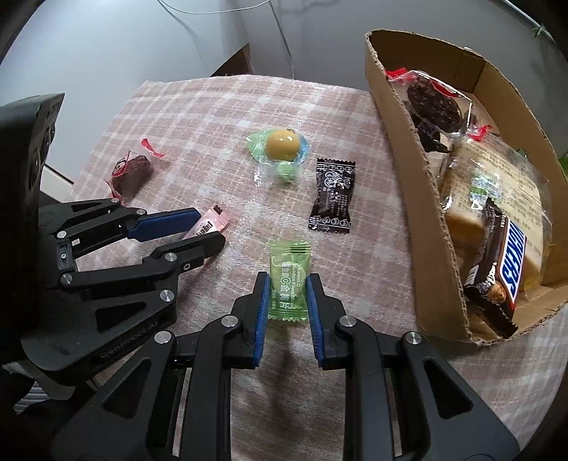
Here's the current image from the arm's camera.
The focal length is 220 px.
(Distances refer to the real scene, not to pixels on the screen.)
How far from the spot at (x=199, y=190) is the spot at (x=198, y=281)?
Somewhere around 7.5 cm.
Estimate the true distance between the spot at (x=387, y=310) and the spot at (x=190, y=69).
That's roughly 59.0 cm.
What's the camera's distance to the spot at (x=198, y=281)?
I'd say 14.8 cm.
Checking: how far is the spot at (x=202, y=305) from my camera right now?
The spot at (x=202, y=305) sits about 14.1 cm away.
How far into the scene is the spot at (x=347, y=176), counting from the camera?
Maybe 14.6 cm.
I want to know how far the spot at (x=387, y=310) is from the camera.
Estimated at 12.1 cm.
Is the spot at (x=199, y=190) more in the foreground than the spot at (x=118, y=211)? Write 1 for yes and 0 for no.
0
